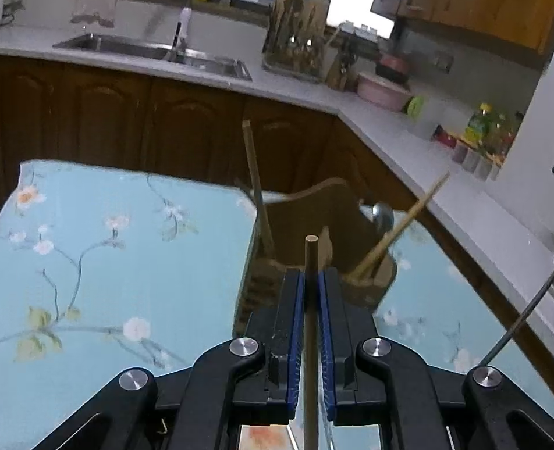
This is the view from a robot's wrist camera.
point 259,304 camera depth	36.4 cm
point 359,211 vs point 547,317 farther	point 547,317
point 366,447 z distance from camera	30.4 cm
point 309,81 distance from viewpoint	162.4 cm
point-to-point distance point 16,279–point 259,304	28.9 cm
